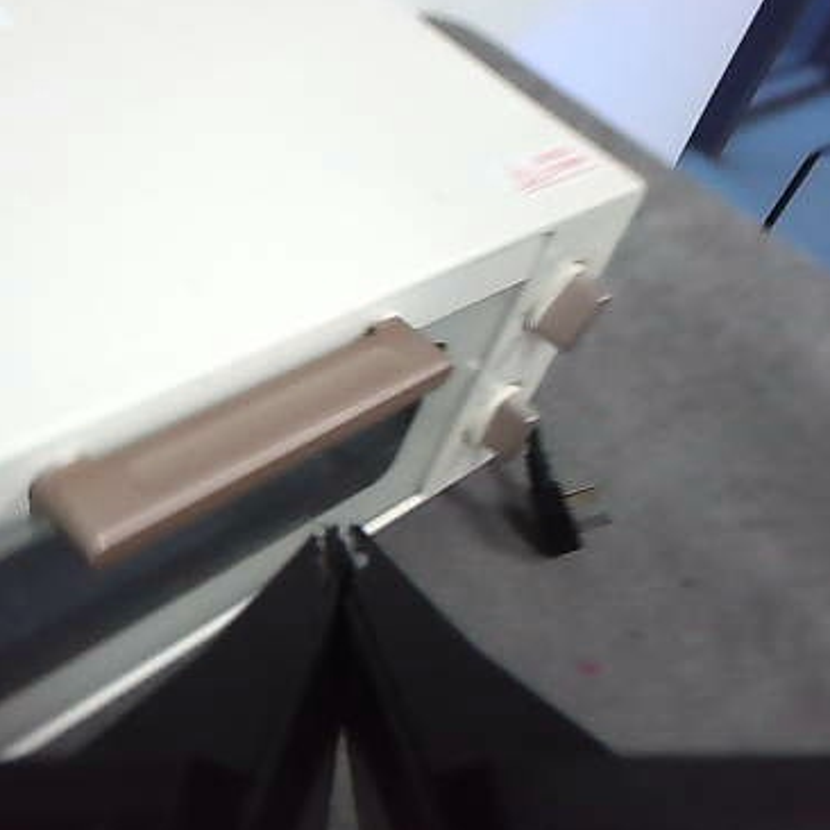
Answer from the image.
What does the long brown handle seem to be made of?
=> The handle seems to be made of plastic.
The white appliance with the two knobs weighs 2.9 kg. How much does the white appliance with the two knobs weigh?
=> The white appliance weighs 2.9 kg.
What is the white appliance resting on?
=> A grey surface
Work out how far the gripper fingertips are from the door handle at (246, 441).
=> Approx. 17.4 centimetres
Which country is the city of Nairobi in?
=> Nairobi is in Kenya.
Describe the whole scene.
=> A white appliance that looks like a toaster oven sits on a grey surface, with a brown handle and two brown knobs on its front. A black plug lies near the knobs, and the dark jaws of a gripper point in from the bottom of the view. Something blue is visible in the top right corner.
